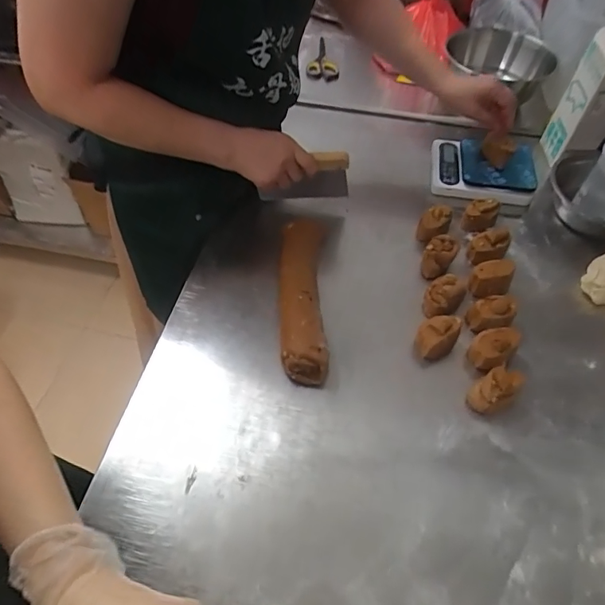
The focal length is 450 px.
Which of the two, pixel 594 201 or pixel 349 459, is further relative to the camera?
pixel 594 201

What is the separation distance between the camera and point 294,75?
26.40 inches

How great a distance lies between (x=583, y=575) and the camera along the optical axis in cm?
45.8

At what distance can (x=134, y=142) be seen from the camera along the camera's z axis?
1.918 ft

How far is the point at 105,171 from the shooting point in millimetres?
710

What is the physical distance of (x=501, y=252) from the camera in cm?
67.8

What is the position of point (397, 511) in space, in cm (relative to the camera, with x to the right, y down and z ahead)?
(10.4, 22.9, 49.5)

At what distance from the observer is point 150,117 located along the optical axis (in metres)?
0.555

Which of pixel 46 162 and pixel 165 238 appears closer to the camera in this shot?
pixel 165 238

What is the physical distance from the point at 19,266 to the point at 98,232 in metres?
0.378

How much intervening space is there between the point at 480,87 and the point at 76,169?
1164mm

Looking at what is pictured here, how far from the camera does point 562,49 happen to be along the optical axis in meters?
0.900

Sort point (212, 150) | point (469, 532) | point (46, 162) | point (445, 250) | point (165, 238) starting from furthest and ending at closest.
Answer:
1. point (46, 162)
2. point (165, 238)
3. point (445, 250)
4. point (212, 150)
5. point (469, 532)

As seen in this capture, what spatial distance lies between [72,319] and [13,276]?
1.042ft

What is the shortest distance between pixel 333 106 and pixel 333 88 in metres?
0.060

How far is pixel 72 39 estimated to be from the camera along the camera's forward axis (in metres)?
0.476

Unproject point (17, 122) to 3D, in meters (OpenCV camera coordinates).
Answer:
(-0.828, -0.524, 1.313)

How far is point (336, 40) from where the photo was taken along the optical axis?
3.745ft

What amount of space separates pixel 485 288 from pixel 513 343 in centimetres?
9.4

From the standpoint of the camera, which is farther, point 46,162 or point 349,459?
point 46,162

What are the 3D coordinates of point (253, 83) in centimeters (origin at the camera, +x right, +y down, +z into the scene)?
(-6.6, -29.4, 60.7)

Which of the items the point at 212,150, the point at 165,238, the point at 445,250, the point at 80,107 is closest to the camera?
the point at 80,107

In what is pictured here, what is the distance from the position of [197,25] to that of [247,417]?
445mm
